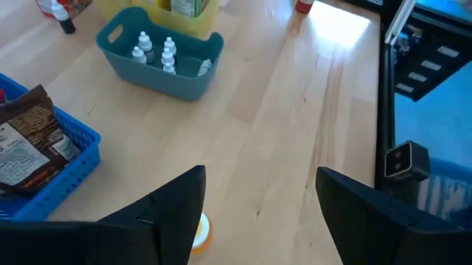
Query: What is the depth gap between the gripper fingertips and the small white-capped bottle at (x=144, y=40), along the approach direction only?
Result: 26.7 cm
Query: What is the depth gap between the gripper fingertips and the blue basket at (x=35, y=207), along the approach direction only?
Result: 7.5 cm
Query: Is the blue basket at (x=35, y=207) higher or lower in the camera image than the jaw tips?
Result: lower
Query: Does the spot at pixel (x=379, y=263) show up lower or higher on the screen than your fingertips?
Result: lower
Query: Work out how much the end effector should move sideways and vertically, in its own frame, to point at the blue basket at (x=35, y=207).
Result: 18.7 cm left; 7.4 cm down
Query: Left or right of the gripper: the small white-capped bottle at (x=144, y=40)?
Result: left
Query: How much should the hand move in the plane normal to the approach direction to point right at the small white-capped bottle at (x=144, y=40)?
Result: 14.4 cm left; 6.6 cm up
